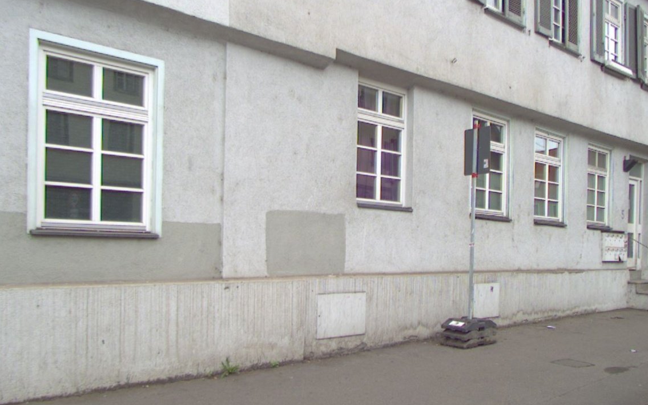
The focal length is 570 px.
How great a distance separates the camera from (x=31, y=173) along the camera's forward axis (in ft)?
15.9

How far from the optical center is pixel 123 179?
216 inches

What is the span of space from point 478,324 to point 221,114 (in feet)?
14.2

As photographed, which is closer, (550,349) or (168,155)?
(168,155)

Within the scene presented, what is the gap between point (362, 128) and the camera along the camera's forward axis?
7974 millimetres

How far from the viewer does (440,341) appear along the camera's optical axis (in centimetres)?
771

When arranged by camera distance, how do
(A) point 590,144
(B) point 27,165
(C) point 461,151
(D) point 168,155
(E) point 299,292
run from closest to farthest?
(B) point 27,165 < (D) point 168,155 < (E) point 299,292 < (C) point 461,151 < (A) point 590,144

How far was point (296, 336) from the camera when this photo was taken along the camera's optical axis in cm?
636

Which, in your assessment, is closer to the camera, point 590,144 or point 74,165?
point 74,165

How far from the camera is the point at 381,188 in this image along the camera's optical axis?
25.8ft

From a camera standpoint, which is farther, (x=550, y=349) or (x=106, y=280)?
(x=550, y=349)

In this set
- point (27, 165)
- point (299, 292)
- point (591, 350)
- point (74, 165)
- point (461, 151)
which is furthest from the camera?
point (461, 151)

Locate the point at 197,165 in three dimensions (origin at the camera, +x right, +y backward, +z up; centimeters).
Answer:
(-131, -592, 37)

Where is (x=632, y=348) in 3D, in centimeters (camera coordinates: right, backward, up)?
(417, -763, -191)

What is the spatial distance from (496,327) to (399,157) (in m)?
2.69

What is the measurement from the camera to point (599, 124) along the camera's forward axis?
11438 millimetres

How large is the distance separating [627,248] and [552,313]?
340 cm

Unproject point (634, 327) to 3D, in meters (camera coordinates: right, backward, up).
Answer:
(5.26, -9.59, -2.04)

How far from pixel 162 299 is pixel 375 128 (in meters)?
3.90

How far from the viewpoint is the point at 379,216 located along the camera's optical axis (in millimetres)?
7586

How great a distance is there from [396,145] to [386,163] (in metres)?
0.31

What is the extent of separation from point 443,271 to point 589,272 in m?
4.61

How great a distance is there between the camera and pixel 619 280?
12288mm
